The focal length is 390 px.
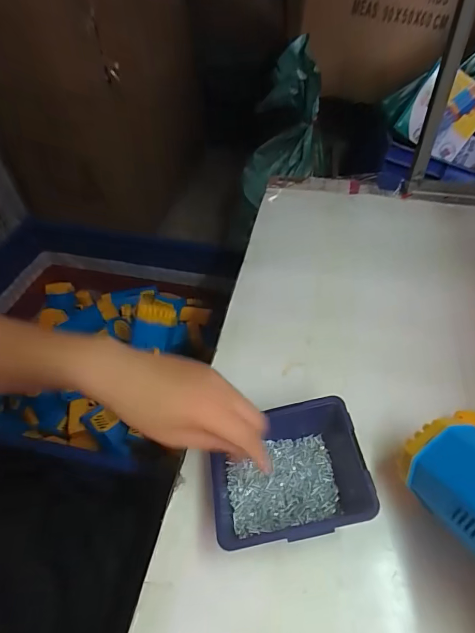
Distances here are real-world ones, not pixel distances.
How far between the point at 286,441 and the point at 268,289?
228 mm

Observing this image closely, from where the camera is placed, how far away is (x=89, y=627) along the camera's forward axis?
33.7 cm

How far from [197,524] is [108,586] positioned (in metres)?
0.124

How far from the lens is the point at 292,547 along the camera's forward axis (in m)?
0.308

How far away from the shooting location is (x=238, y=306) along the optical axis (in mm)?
509

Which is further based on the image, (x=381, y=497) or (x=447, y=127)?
(x=447, y=127)

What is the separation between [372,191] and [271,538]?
62.2cm

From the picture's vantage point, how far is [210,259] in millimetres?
1108

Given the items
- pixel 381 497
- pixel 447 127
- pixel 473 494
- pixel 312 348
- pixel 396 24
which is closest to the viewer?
pixel 473 494

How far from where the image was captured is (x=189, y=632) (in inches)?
10.94

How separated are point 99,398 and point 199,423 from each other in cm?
7.1

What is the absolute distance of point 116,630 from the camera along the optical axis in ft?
1.113

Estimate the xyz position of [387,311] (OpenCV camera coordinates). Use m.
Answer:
(0.190, -0.003, 0.474)

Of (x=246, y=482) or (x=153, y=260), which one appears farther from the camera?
(x=153, y=260)

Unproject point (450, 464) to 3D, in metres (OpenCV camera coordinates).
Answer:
(0.164, 0.114, 0.278)

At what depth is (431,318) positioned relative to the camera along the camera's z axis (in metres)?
0.473

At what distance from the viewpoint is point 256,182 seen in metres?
1.362

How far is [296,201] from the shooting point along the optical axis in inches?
27.28

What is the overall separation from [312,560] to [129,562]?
197mm

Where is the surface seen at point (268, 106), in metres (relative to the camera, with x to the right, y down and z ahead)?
(0.107, -0.638, 1.274)

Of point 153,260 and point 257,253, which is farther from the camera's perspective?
point 153,260

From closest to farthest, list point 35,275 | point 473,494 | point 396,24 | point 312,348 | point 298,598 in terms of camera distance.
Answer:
point 473,494
point 298,598
point 312,348
point 396,24
point 35,275

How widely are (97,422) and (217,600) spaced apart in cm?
62.0
